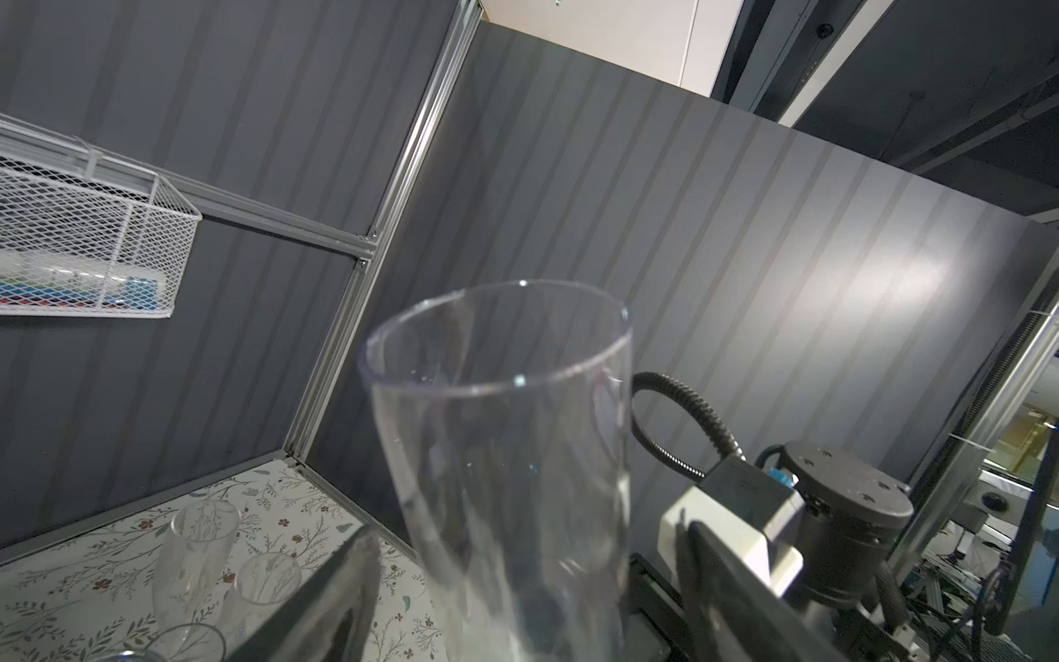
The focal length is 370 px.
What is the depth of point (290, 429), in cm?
82.6
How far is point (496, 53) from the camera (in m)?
0.720
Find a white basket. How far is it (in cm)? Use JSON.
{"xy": [97, 224], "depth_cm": 32.2}
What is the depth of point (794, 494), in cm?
13.6
